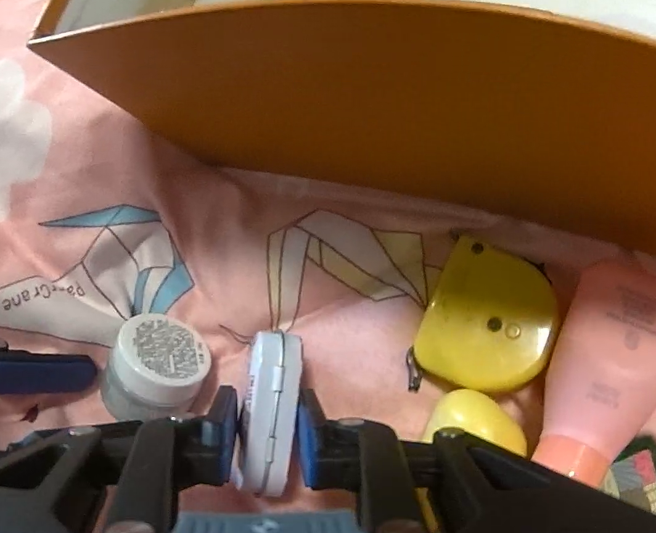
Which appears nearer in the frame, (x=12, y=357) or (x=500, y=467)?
(x=500, y=467)

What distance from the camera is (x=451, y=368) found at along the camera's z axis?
0.157 m

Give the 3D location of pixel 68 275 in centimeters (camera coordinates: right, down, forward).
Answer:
(-11.9, 0.3, 18.9)

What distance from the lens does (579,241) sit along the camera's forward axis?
16.2cm

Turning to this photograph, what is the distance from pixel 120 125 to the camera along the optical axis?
0.187 meters

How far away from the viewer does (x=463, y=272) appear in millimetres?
165

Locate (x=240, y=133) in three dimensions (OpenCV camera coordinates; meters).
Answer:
(-0.032, -0.051, 0.169)

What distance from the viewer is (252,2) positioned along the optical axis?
0.088 m

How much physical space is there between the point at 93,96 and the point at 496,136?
0.172 meters

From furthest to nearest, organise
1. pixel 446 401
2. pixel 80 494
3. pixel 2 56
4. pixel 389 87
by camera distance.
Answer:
pixel 2 56, pixel 446 401, pixel 389 87, pixel 80 494

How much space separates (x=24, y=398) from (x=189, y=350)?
0.089 metres

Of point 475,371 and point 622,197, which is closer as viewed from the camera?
point 622,197

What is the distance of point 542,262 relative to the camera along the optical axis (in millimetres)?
163

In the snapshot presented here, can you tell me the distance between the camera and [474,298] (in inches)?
6.34

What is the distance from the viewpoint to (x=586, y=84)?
0.265 feet

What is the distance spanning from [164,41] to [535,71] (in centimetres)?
9.2

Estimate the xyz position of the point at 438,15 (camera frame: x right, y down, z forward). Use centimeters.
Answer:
(2.2, -4.8, 7.8)

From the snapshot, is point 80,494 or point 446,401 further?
point 446,401

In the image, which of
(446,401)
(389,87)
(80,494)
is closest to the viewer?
(80,494)

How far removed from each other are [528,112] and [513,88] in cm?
1.1

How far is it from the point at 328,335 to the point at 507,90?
118mm

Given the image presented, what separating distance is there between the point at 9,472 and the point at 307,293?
13.9 cm

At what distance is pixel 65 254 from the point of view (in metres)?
0.188
